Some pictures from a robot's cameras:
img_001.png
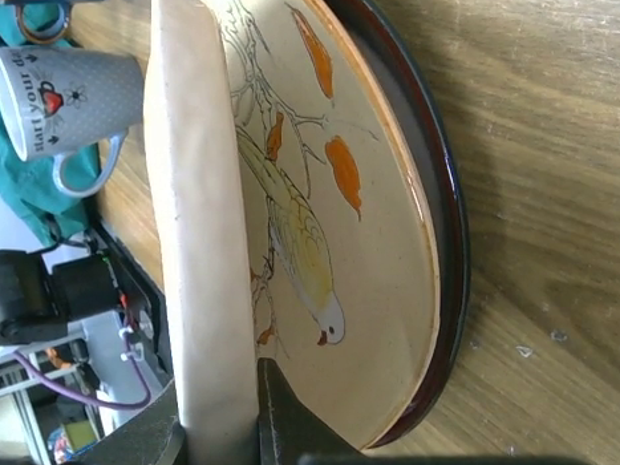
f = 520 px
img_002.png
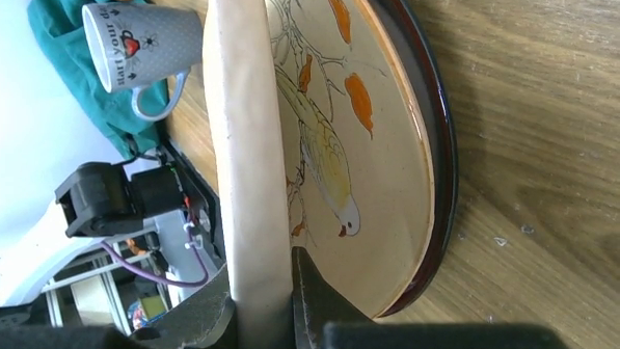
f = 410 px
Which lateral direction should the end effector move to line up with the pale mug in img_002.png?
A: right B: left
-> B
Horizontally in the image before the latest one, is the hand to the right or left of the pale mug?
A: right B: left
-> A
